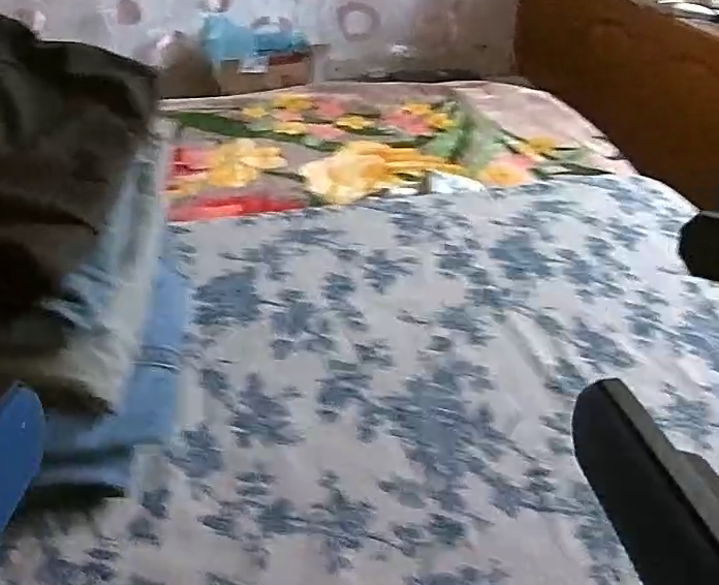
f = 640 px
If I'm looking through this camera, how far away is pixel <76, 234> (inches)? Answer: Approximately 10.3in.
If I'm looking through this camera, how far away is pixel <146, 68> (inches)? Answer: Approximately 15.4in.
If I'm looking through this camera, how far away is pixel <119, 453> (inches)? Answer: Approximately 11.3in.
